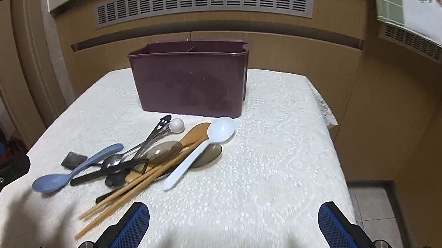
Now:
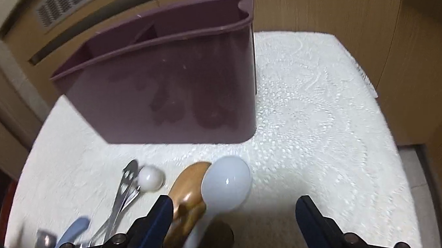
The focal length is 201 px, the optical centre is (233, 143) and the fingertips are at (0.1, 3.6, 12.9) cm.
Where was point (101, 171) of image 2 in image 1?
[138, 123]
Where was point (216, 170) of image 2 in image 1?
[217, 123]
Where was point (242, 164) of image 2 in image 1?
[232, 122]
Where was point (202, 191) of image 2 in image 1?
[207, 132]
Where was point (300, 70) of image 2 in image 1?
[274, 92]
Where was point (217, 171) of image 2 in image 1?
[217, 123]
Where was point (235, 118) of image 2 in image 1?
[229, 105]
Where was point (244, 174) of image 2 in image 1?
[232, 127]
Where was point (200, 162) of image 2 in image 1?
[206, 123]
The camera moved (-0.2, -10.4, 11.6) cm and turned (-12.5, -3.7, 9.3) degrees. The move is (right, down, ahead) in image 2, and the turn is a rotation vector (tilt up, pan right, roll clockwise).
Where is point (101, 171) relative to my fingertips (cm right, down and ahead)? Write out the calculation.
In image 1: (138, 123)
Lens distortion: too large to triangulate
Depth by eye ≈ 18.0 cm
Right of the camera ≈ -14.2 cm
Down from the camera ≈ 2.9 cm
Offset = (right, down, depth) - fingertips = (-14.2, 2.9, 18.0) - (0.1, 3.6, 12.9) = (-14.3, -0.7, 5.1) cm
Between the fingers? no
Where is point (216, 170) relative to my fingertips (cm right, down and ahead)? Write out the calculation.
In image 1: (217, 123)
Lens distortion: small
Without the rotation = (217, 123) rotated by (12.5, 3.7, -9.3) degrees = (223, 79)
Parallax in y = 79 - 170 = -91 px
Pixels from centre = 79 - 143 = -64 px
Depth = (focal length * move down - pixels from centre * move ahead) / parallax = (201 * (-10.4) - (-64) * 11.6) / (-91) = (-2090.4 - (-742.4)) / (-91) = -1348 / (-91) = 14.8 cm
Right of the camera = (x - centre x) * depth / focal length = (216 - 233) * 14.8 / 201 = -1.3 cm
Down from the camera = (y - centre y) * depth / focal length = (170 - 143) * 14.8 / 201 = 2.0 cm
Offset = (right, down, depth) - fingertips = (-1.3, 2.0, 14.8) - (0.1, 3.6, 12.9) = (-1.4, -1.6, 1.9) cm
Between the fingers? no
